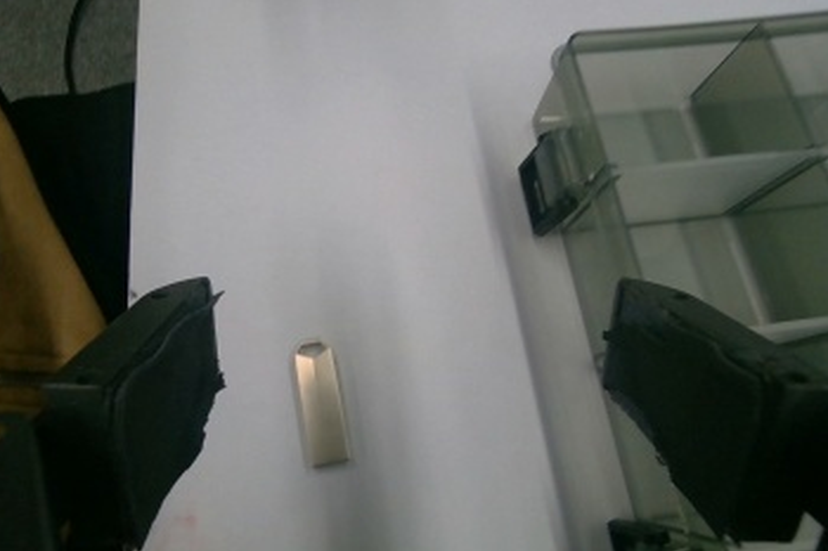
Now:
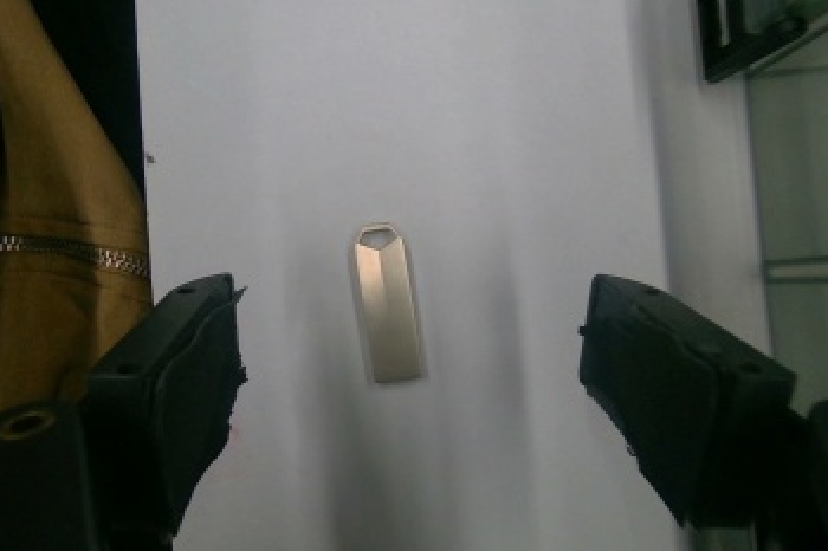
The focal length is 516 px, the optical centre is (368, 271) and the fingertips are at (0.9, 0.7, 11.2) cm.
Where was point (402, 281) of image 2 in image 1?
[332, 381]
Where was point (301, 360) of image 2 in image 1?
[249, 452]
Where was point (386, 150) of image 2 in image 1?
[318, 283]
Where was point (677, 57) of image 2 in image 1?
[516, 219]
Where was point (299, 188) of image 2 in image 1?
[251, 313]
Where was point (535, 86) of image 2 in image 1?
[424, 238]
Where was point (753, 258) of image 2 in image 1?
[588, 355]
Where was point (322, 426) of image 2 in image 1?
[267, 510]
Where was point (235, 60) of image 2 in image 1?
[205, 223]
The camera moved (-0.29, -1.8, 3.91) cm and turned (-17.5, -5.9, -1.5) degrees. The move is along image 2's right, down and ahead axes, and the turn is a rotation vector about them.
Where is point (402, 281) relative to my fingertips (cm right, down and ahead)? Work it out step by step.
Match in image 1: (332, 381)
Lens distortion: small
With the camera's turn undone = (332, 381) rotated by (17.5, 5.9, 1.5) degrees = (385, 221)
Parallax in y = 221 - 281 = -60 px
Pixels from centre = 221 - 271 = -50 px
Depth = (focal length × move down - pixels from centre × move ahead) / parallax = (516 × (-1.8) - (-50) × 3.91) / (-60) = (-928.8 - (-195.5)) / (-60) = -733.3 / (-60) = 12.2 cm
Right of the camera = (x - centre x) × depth / focal length = (402 - 368) × 12.2 / 516 = 0.8 cm
Down from the camera = (y - centre y) × depth / focal length = (281 - 271) × 12.2 / 516 = 0.2 cm
From the fingertips = (right, down, depth) - fingertips = (0.8, 0.2, 12.2) - (0.9, 0.7, 11.2) = (-0.1, -0.5, 1.0) cm
Between the fingers? maybe
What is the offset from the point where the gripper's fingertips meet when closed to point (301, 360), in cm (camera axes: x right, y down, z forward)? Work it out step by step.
Match in image 1: (249, 452)
Lens distortion: small
With the camera's turn undone = (249, 452) rotated by (17.5, 5.9, 1.5) degrees = (307, 284)
Parallax in y = 284 - 360 = -76 px
Pixels from centre = 284 - 271 = 13 px
Depth = (focal length × move down - pixels from centre × move ahead) / parallax = (516 × (-1.8) - 13 × 3.91) / (-76) = (-928.8 - 50.83) / (-76) = -979.63 / (-76) = 12.9 cm
Right of the camera = (x - centre x) × depth / focal length = (301 - 368) × 12.9 / 516 = -1.7 cm
Down from the camera = (y - centre y) × depth / focal length = (360 - 271) × 12.9 / 516 = 2.2 cm
From the fingertips = (right, down, depth) - fingertips = (-1.7, 2.2, 12.9) - (0.9, 0.7, 11.2) = (-2.6, 1.5, 1.7) cm
Between the fingers? no
